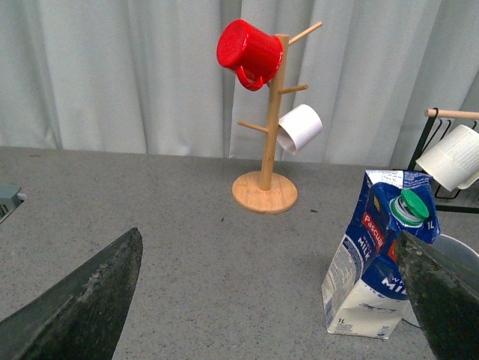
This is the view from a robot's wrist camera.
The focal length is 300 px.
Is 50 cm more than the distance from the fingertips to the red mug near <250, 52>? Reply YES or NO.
YES
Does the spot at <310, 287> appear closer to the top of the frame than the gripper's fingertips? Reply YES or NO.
NO
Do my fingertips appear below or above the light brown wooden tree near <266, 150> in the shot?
below
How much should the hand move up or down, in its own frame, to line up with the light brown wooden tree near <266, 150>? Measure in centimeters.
14.6 cm down
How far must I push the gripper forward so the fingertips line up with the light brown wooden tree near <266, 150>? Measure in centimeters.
41.3 cm
